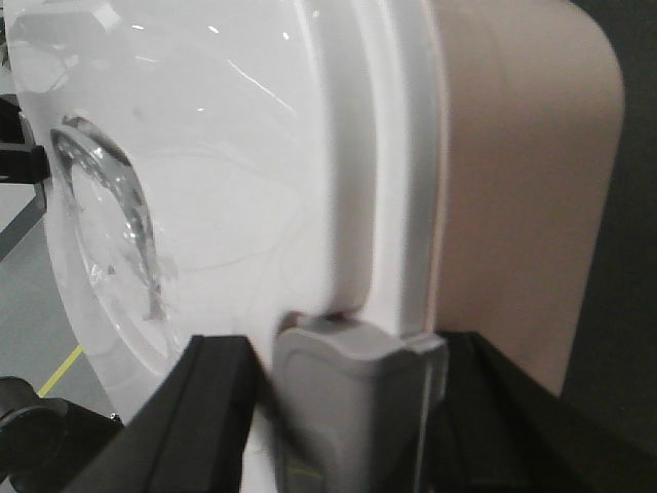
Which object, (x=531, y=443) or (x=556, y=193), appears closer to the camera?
(x=531, y=443)

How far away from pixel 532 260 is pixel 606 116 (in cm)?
3.2

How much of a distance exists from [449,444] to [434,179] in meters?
0.042

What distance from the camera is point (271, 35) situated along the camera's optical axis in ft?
0.284

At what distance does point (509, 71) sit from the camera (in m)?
0.088

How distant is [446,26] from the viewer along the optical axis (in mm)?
82

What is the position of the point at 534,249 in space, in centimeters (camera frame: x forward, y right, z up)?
(10.6, 4.3, -0.4)

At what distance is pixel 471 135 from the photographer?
3.34 inches

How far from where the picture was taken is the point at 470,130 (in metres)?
0.084

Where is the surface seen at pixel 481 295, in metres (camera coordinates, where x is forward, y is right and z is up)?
(0.101, 0.031, -0.013)

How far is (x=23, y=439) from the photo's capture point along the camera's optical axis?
44.3 cm

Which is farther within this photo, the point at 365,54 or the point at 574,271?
the point at 574,271

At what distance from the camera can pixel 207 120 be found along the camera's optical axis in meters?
0.109

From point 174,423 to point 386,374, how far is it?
34mm

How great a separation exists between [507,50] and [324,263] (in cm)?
4.9

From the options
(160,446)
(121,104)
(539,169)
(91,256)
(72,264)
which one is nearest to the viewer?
(160,446)

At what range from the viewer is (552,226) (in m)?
0.106

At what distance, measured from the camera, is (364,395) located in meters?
0.083

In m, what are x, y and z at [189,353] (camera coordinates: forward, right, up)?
(0.099, -0.027, -0.024)

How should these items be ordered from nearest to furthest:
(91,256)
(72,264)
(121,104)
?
(121,104) < (91,256) < (72,264)

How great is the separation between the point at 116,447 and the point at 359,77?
0.067 m

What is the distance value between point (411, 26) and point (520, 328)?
7.1cm

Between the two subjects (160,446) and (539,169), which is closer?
(160,446)
